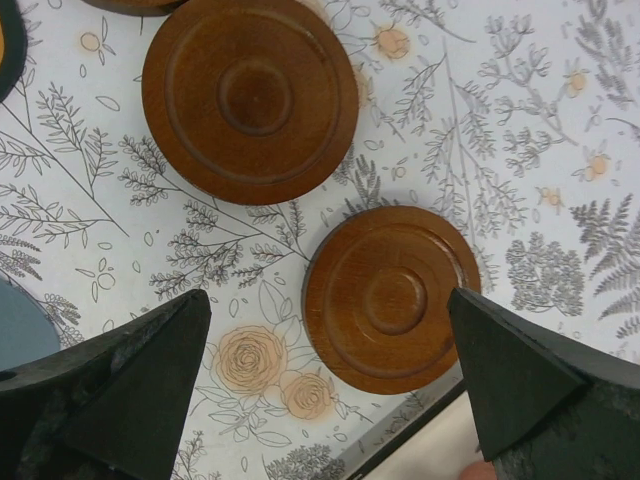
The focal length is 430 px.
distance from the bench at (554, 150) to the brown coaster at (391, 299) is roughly 149 millimetres
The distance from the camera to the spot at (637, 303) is 305 millimetres.
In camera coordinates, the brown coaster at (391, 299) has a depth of 251 millimetres.
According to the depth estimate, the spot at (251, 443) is 241 millimetres from the camera.
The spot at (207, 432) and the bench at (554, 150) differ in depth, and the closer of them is the spot at (207, 432).
